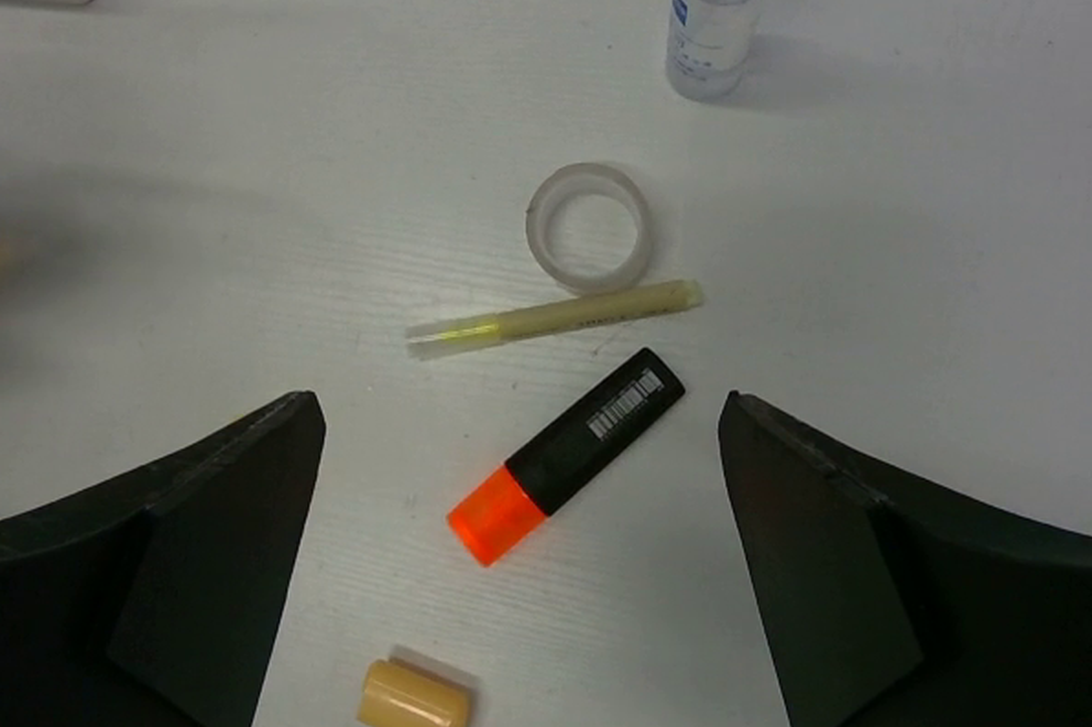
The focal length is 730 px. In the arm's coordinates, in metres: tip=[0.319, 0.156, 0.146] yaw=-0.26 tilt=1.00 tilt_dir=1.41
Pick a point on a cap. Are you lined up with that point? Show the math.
Cap: pixel (495, 517)
Where the gripper would land if lowered straight down: (572, 408)
Offset right in the image ~ -0.029 m
Offset up in the image ~ -0.042 m
Image right, in the arm's axes = (cos(yaw), sin(yaw)) = (cos(-0.26), sin(-0.26)) = (0.966, -0.257)
Image up, in the arm's axes = (-sin(yaw), cos(yaw)) = (0.257, 0.966)
Move = offset right * image right + offset up * image up = -0.029 * (0.966, -0.257) + (-0.042) * (0.257, 0.966) = (-0.039, -0.033) m
Goal = tip + move = (0.319, 0.156) + (-0.039, -0.033) = (0.280, 0.123) m
Length of the move = sqrt((-0.039)**2 + (-0.033)**2) = 0.051 m
Lined up (within 0.02 m)? 0.051 >= 0.02, so no
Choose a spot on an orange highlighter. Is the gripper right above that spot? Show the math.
Orange highlighter: pixel (545, 475)
Where the gripper would land if lowered straight down: (572, 408)
Offset right in the image ~ -0.010 m
Offset up in the image ~ -0.025 m
Image right, in the arm's axes = (cos(yaw), sin(yaw)) = (cos(-0.26), sin(-0.26)) = (0.966, -0.257)
Image up, in the arm's axes = (-sin(yaw), cos(yaw)) = (0.257, 0.966)
Move = offset right * image right + offset up * image up = -0.010 * (0.966, -0.257) + (-0.025) * (0.257, 0.966) = (-0.016, -0.022) m
Goal = tip + move = (0.319, 0.156) + (-0.016, -0.022) = (0.303, 0.134) m
Length of the move = sqrt((-0.016)**2 + (-0.022)**2) = 0.027 m
Lined up (within 0.02 m)? 0.027 >= 0.02, so no
